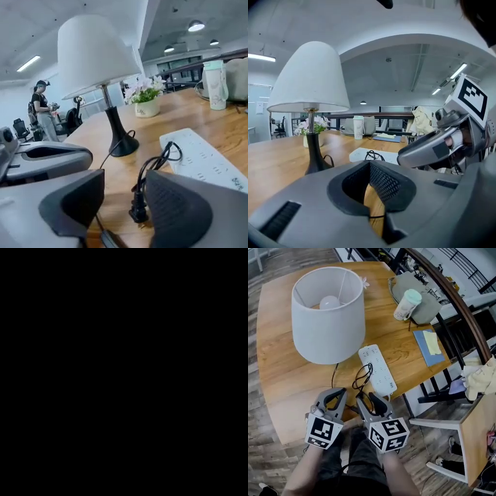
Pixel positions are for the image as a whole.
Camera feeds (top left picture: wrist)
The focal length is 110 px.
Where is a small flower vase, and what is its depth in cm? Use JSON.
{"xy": [147, 105], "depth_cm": 51.7}
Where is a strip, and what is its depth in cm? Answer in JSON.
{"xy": [205, 159], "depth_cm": 16.1}
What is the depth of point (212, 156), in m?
0.160
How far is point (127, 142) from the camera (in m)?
0.311
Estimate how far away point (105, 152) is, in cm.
34.5
